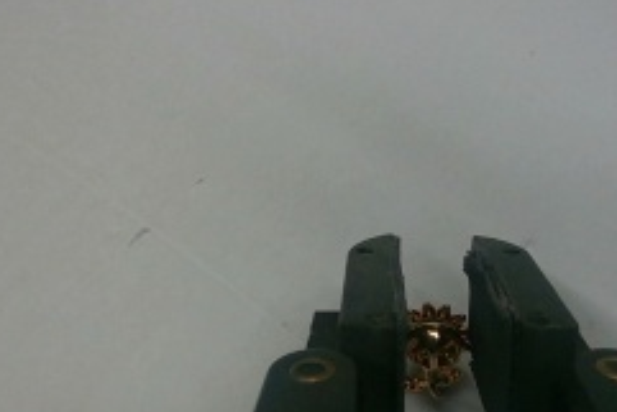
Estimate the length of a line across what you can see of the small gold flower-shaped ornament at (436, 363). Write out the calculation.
Actual span ~ 1.6 cm
Opposite edges: (435, 398), (440, 306)
Span in the image = sqrt((440 - 435)**2 + (398 - 306)**2) = 92 px
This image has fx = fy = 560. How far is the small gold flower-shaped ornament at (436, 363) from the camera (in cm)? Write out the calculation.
Depth = focal length * actual span / span in the image = 560 * 1.6 / 92 = 9.7 cm
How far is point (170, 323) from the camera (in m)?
0.124
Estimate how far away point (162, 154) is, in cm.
14.0
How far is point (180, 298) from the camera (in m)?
0.126
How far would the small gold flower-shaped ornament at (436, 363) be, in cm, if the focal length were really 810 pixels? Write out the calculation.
Depth = focal length * actual span / span in the image = 810 * 1.6 / 92 = 14.1 cm
